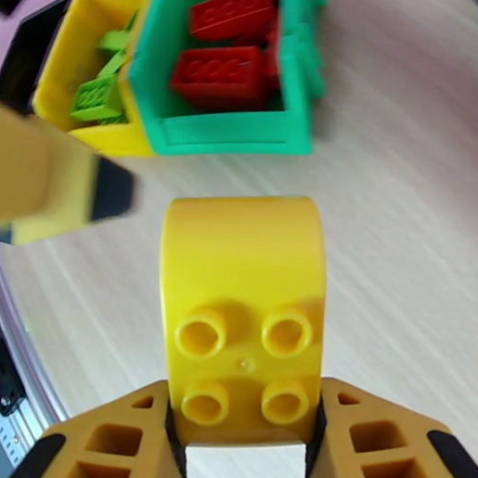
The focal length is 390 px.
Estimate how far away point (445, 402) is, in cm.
19.3
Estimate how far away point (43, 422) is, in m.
0.325
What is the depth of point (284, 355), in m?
0.071
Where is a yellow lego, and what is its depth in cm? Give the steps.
Pixel: (242, 296)
Endpoints: (163, 321), (323, 321)
Apparent size = 323 - 163 = 160 px
Real size ~ 3.1 cm
Distance = focal length * real size / apparent size = 390 * 3.1 / 160 = 7.6 cm
